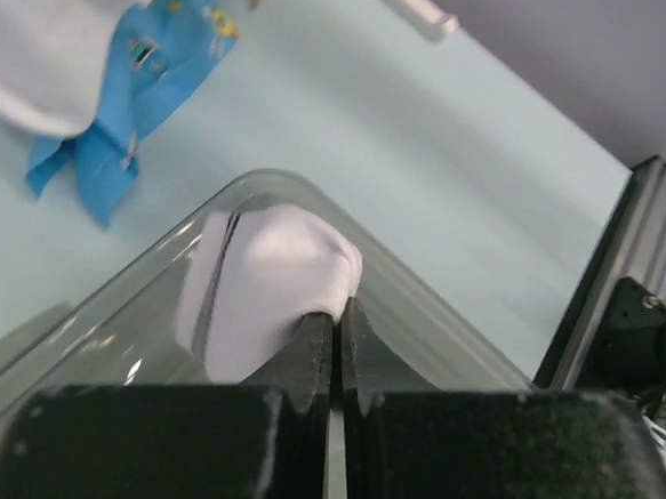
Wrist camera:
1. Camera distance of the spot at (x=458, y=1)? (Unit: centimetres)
60.7cm, roughly.
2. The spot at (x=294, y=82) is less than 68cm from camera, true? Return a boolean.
True
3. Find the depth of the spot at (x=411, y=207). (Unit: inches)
I'd estimate 17.9in.
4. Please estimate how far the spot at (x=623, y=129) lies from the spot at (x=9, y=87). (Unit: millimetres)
I'd say 678mm.
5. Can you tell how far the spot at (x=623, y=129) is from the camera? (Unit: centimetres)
I'd estimate 59.3cm.
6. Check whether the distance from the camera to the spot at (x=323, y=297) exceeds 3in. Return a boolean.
True
